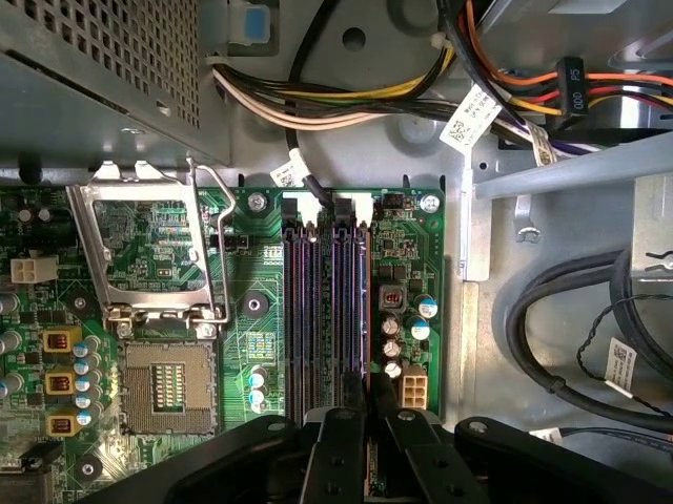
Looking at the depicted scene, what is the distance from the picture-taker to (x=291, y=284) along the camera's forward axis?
166 millimetres

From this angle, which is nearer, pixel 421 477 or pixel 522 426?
pixel 421 477

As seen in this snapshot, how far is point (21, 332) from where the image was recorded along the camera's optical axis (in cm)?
17.8

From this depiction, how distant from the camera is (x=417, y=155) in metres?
0.183

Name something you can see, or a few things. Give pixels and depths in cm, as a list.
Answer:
- ram (365, 316): 16.5 cm
- CPU socket (159, 306): 17.1 cm

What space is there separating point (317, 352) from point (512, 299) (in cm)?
9.6

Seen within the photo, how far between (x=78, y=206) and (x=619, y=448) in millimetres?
257

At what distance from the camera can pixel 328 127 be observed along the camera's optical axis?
17.4cm

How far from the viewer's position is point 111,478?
0.184 m

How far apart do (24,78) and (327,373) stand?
135mm

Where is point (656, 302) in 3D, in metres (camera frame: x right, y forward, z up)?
(0.148, 0.190, -0.022)

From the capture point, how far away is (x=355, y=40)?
178 millimetres

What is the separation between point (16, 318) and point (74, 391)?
0.132ft

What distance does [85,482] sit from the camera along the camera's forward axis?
18.4 centimetres

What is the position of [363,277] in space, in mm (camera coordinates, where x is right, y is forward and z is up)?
(10, 165, -8)

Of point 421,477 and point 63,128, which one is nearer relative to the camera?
point 421,477

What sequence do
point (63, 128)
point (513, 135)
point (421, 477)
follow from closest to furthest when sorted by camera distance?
point (421, 477), point (63, 128), point (513, 135)

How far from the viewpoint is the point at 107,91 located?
0.273 ft
